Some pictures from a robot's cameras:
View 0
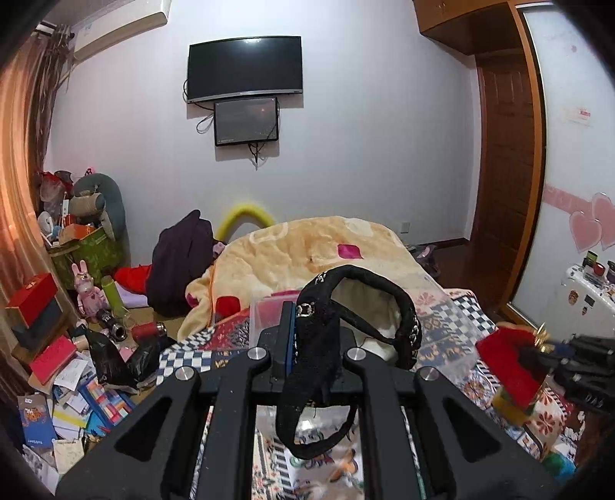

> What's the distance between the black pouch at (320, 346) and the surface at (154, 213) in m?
1.70
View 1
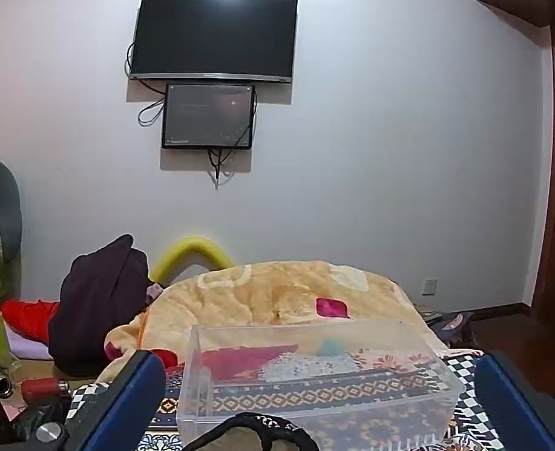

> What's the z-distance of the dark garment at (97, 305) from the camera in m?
0.85
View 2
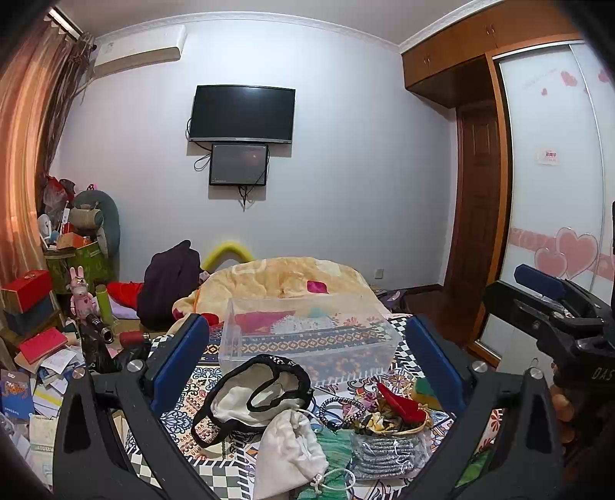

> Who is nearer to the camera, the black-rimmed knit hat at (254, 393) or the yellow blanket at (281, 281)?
black-rimmed knit hat
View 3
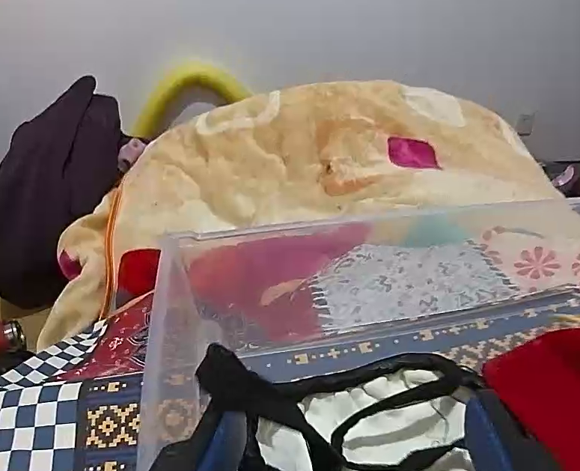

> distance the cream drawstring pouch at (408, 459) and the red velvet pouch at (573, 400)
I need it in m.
0.08
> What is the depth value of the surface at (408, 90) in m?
0.80
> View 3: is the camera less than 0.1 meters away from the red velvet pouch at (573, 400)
nope
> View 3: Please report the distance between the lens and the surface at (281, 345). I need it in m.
0.25
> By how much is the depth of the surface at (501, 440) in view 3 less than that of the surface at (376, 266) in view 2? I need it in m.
1.98
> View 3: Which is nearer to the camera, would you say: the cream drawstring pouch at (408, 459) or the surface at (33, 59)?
cream drawstring pouch at (408, 459)
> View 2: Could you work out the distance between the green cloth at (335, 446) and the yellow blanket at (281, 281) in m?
0.77
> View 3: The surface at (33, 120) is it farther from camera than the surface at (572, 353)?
yep
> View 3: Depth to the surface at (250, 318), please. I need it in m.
0.24
